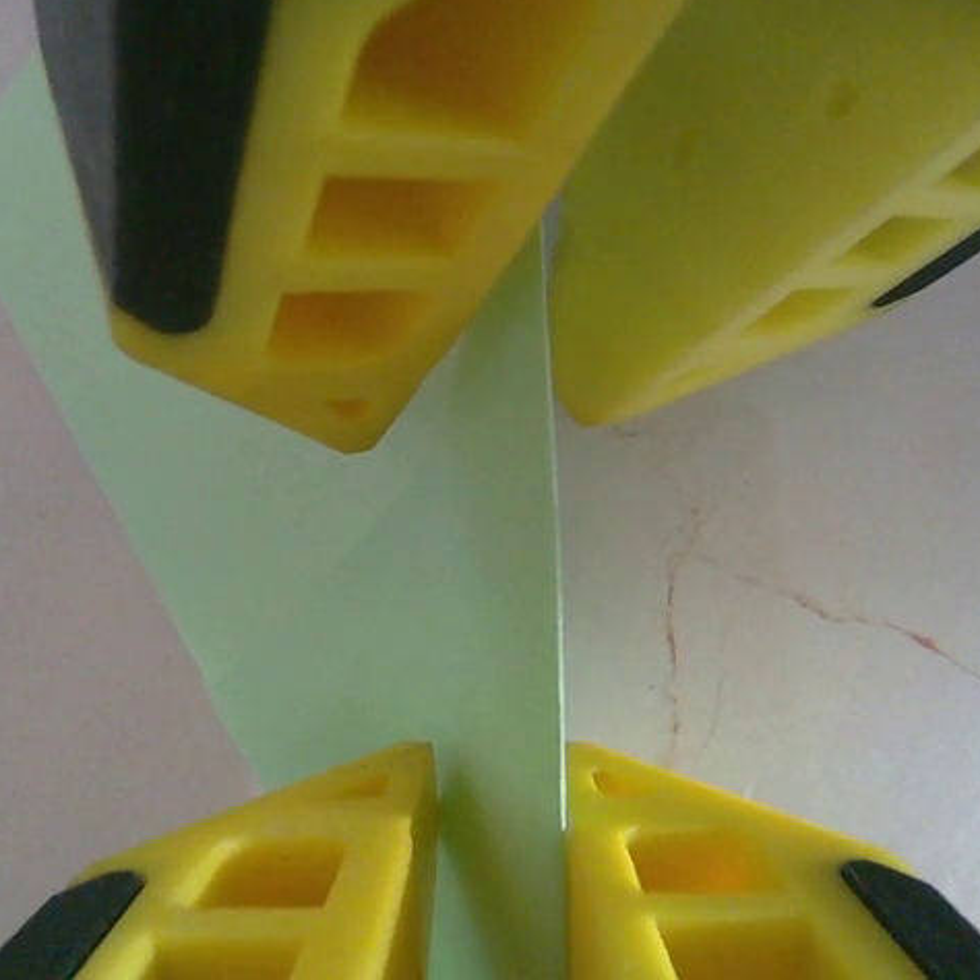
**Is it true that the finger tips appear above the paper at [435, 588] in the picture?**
no

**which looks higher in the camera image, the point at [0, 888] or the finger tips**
the finger tips

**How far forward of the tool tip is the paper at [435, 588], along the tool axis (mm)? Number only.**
32

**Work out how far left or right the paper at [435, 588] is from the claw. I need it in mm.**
left 8

